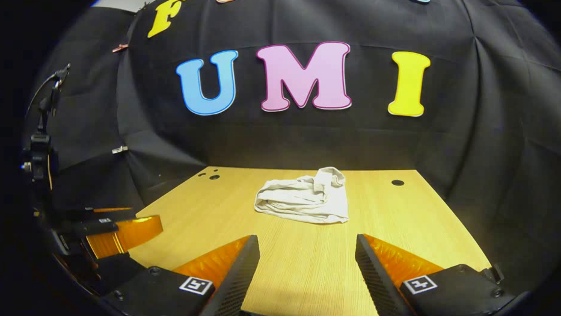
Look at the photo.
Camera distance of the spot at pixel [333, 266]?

35.9 cm.

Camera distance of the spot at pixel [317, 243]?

44.5 cm.

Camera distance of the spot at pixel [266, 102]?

76.0 cm.

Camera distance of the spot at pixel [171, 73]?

76.3 cm.

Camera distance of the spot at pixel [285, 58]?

65.0 cm.

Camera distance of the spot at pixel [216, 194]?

75.4 cm.

